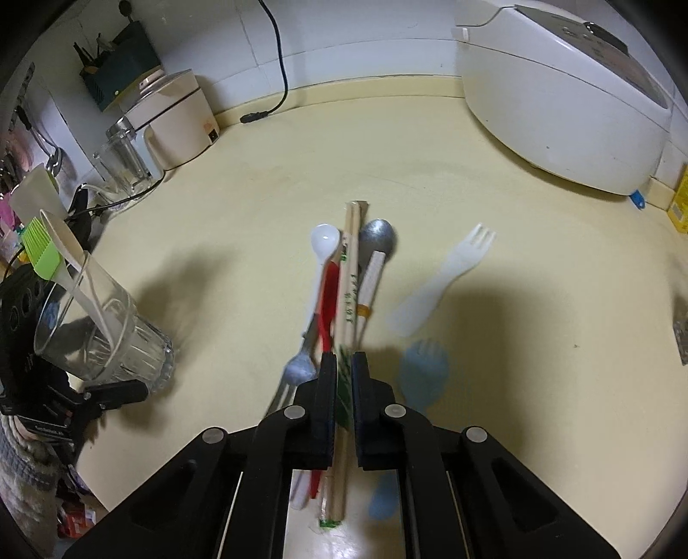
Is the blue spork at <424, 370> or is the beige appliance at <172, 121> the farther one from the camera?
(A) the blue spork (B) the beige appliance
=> (B) the beige appliance
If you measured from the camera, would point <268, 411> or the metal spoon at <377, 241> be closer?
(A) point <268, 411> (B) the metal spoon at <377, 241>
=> (A) point <268, 411>
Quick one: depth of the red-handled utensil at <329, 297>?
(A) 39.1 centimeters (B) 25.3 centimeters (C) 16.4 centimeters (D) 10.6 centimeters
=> (C) 16.4 centimeters
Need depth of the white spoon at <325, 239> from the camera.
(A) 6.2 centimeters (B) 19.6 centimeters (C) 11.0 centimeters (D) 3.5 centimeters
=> (B) 19.6 centimeters
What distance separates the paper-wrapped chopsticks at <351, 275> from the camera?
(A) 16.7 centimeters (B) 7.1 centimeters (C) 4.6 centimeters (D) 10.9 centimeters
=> (A) 16.7 centimeters
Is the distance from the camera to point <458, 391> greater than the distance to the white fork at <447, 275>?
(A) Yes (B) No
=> (B) No
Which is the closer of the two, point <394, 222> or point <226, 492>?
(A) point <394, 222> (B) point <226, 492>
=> (B) point <226, 492>
